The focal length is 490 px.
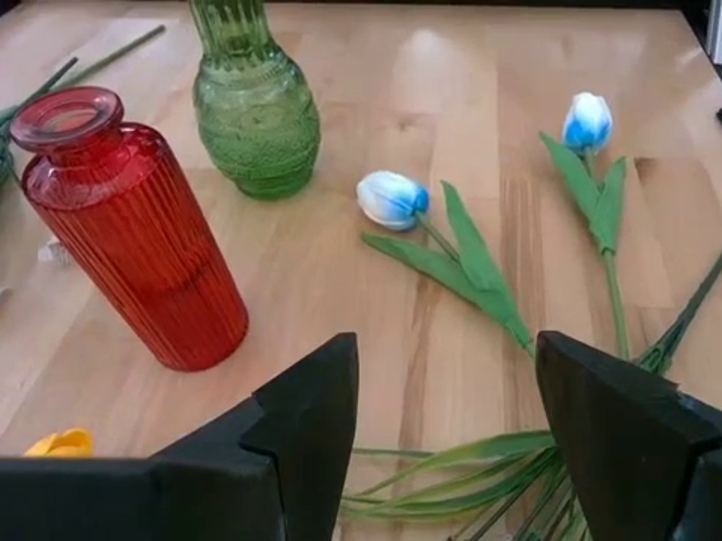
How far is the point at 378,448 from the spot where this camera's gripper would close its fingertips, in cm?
12.6

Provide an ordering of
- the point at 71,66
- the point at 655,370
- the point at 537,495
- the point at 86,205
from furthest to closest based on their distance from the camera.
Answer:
the point at 71,66 → the point at 655,370 → the point at 537,495 → the point at 86,205

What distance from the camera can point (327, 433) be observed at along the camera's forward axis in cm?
8.1

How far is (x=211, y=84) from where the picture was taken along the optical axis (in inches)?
11.12

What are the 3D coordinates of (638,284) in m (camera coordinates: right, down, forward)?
(0.157, 0.008, 0.263)

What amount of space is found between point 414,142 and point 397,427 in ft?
0.726

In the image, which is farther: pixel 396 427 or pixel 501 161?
pixel 501 161

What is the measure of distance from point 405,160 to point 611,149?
151 mm

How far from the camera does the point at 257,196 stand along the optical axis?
332mm

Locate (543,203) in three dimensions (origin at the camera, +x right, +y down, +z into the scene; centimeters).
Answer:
(12.0, -4.4, 31.1)

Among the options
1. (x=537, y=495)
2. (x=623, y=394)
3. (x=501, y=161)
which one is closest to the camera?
(x=623, y=394)

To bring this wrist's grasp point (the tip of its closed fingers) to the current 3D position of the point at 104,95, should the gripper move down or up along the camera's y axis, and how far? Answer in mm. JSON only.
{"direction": "up", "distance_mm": 82}

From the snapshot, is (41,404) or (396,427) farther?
(41,404)

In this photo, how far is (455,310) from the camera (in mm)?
264

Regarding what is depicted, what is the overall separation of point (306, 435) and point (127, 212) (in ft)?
0.464

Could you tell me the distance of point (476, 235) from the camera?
0.269 m

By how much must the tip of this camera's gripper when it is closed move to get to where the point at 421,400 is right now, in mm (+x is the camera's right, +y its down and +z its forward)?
(11, 42, 124)

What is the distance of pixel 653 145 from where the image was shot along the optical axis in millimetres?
341

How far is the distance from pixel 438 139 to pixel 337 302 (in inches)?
6.48

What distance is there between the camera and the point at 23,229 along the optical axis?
1.112 ft

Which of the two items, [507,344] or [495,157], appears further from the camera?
[495,157]

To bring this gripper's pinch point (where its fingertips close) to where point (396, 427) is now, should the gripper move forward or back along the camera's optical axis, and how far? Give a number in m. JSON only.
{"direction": "forward", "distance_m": 0.118}

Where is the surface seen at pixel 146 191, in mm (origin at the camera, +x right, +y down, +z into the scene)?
(-77, -29, 183)

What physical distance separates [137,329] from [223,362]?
45 millimetres

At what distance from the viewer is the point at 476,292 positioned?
0.848ft

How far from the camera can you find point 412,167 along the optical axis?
0.346 m

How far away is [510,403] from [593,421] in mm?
159
